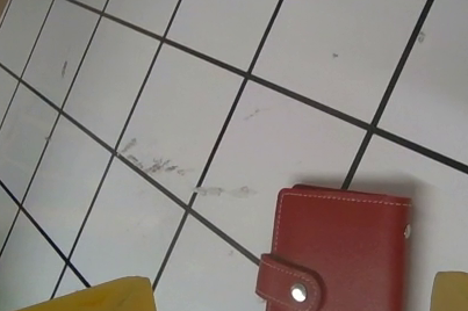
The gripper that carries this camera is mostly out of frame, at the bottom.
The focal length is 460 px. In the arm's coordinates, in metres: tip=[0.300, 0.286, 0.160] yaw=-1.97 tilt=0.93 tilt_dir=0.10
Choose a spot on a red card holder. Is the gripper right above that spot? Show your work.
Red card holder: pixel (330, 280)
Where the gripper would land: (464, 284)
Error right in the picture ~ -0.060 m
Error up in the picture ~ 0.003 m
Picture right, in the arm's axes = (cos(yaw), sin(yaw)) = (cos(-1.97), sin(-1.97)) = (-0.389, -0.921)
Picture up, in the arm's axes = (-sin(yaw), cos(yaw)) = (0.921, -0.389)
Move = error right * picture right + error up * picture up = -0.060 * (-0.389, -0.921) + 0.003 * (0.921, -0.389) = (0.026, 0.054) m
Target = tip + move = (0.300, 0.286) + (0.026, 0.054) = (0.326, 0.340) m
Distance to move = sqrt(0.026**2 + 0.054**2) = 0.060 m
Lined up (within 0.02 m)? 0.060 >= 0.02, so no
